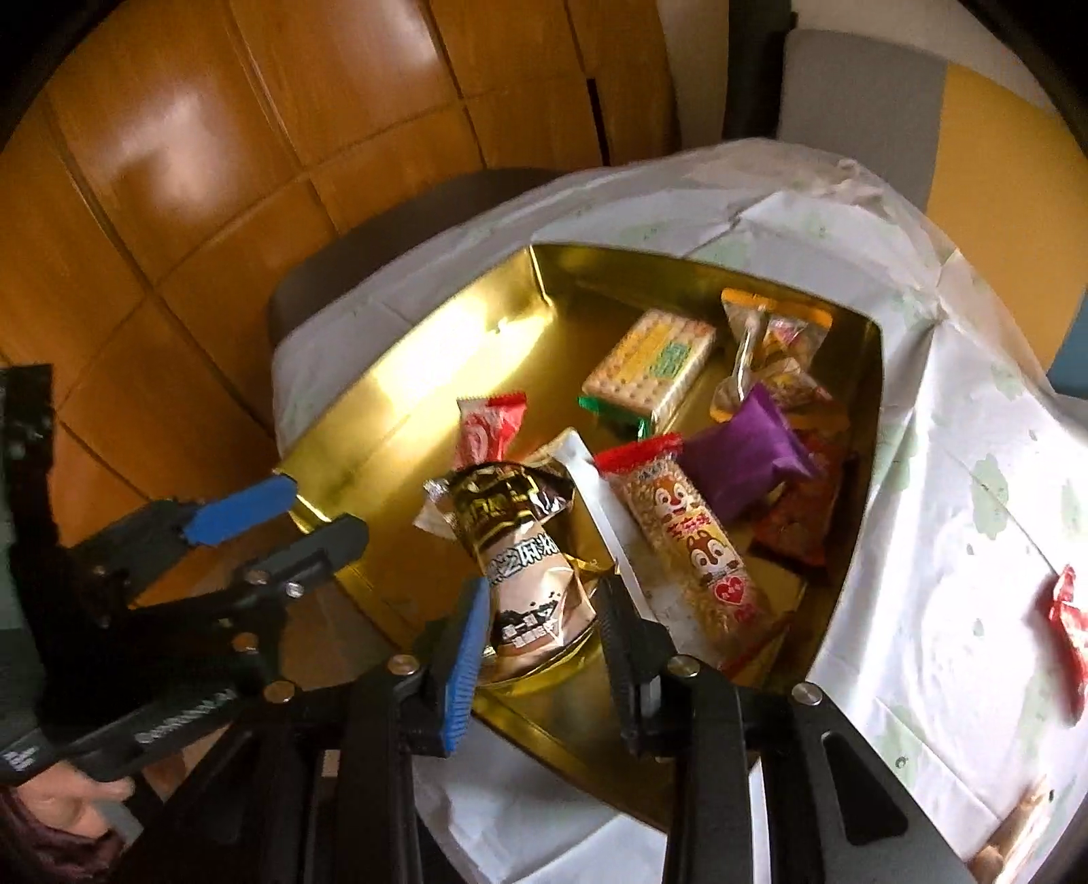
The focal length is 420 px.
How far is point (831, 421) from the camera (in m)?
0.18
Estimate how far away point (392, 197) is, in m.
0.73
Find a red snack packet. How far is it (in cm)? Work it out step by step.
Location: (489, 421)
Edge pixels: (459, 428), (516, 432)
Apparent size = √((516 − 459)² + (432 − 428)²) = 57 px
Real size ≈ 3.5 cm
Depth = focal length × real size ÷ apparent size = 420 × 3.5 ÷ 57 = 25.8 cm
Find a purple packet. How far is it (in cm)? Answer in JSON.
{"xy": [742, 458], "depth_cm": 17.6}
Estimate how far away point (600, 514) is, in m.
0.19
